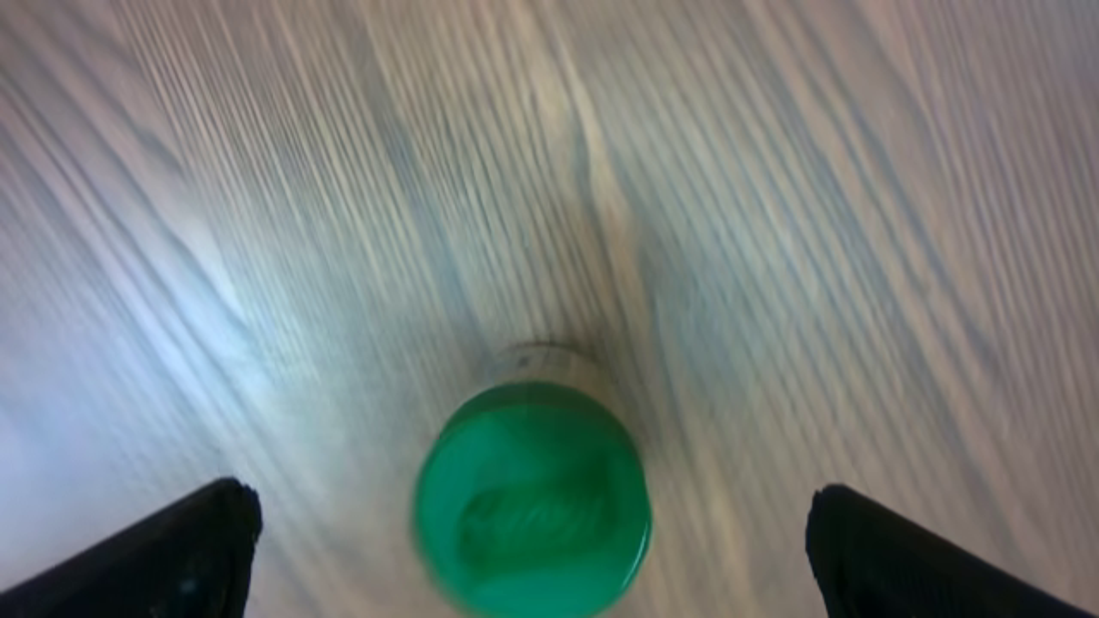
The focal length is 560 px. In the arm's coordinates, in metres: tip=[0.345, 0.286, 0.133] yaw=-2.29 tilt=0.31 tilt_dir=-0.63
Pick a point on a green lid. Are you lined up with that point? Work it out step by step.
Green lid: at (533, 515)
Where the gripper would land: (549, 419)
Error right in the picture: about -0.005 m
Error up in the picture: about -0.025 m
Picture right, in the arm's axes = (cos(yaw), sin(yaw)) = (cos(-2.29), sin(-2.29)) = (-0.659, -0.752)
Picture up, in the arm's axes = (-sin(yaw), cos(yaw)) = (0.752, -0.659)
Move = error right * picture right + error up * picture up = -0.005 * (-0.659, -0.752) + (-0.025) * (0.752, -0.659) = (-0.016, 0.020) m
Goal = tip + move = (0.345, 0.286) + (-0.016, 0.020) = (0.329, 0.306) m
Length of the move = sqrt((-0.016)^2 + 0.020^2) = 0.026 m
Lined up (within 0.02 m)? 0.026 >= 0.02, so no
